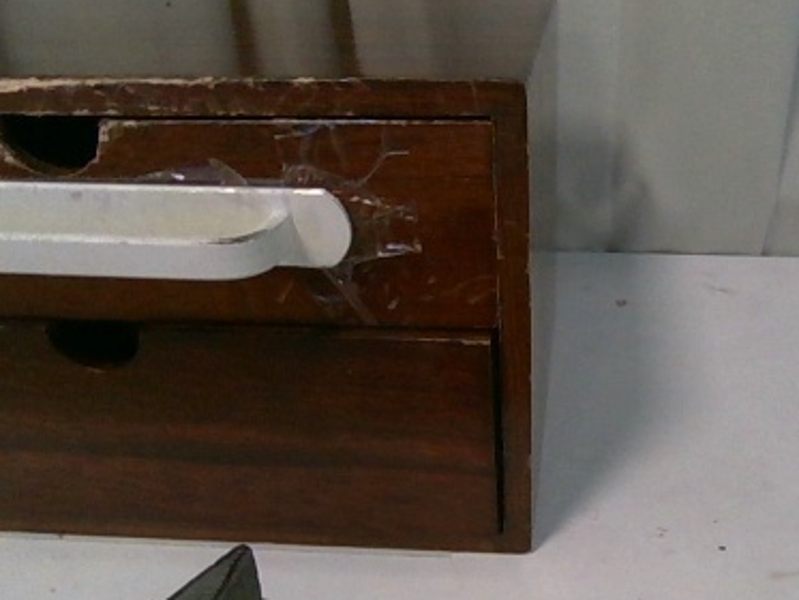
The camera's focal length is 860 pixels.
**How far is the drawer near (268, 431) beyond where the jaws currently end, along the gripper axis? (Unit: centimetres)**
22.1 centimetres

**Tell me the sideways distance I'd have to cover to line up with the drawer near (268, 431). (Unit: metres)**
Left 0.115 metres

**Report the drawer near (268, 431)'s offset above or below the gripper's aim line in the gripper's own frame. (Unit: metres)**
Down 0.129 metres

